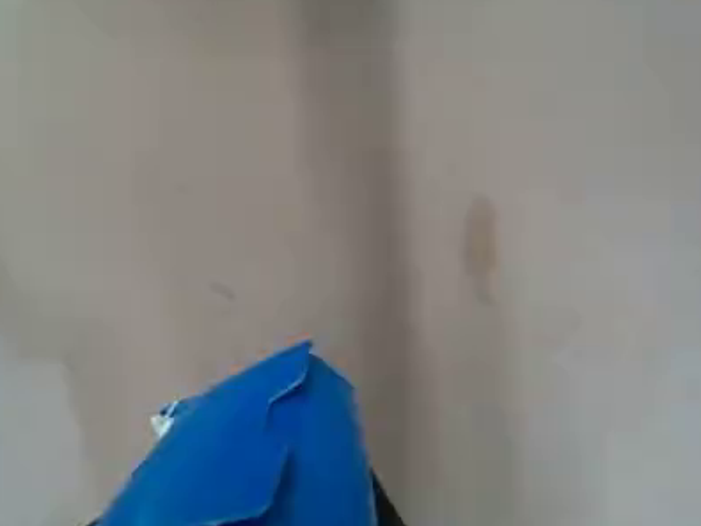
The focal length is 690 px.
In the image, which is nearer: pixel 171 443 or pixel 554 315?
pixel 171 443

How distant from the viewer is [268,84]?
48.6cm

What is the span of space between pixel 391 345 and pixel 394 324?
1.7cm

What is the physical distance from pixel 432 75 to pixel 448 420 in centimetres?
25.0

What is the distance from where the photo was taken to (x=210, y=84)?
0.498 meters

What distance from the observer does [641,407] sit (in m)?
0.478

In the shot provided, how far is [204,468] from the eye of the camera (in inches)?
4.55

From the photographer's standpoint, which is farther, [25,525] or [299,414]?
[25,525]

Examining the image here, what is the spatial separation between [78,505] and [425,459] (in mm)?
362

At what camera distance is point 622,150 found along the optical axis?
0.435 meters

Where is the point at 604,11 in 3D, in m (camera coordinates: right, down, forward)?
(0.149, -0.148, 0.417)

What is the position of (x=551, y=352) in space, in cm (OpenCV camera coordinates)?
(13.7, 6.2, 48.4)

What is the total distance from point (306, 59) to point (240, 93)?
5.6 cm

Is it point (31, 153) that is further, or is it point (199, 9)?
point (31, 153)

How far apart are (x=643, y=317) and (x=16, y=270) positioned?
1.677 feet

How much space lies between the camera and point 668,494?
1.608 feet

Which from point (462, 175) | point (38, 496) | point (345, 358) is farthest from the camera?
point (38, 496)

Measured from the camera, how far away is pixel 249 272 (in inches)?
21.00

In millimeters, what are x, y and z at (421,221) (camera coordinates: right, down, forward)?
(48, -29, 483)

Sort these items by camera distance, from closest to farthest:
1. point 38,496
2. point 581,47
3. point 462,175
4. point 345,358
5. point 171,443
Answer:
point 171,443
point 581,47
point 462,175
point 345,358
point 38,496

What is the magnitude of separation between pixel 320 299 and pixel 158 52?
0.219 meters

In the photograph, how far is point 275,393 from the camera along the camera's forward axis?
0.139m

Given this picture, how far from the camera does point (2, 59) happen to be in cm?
54.3
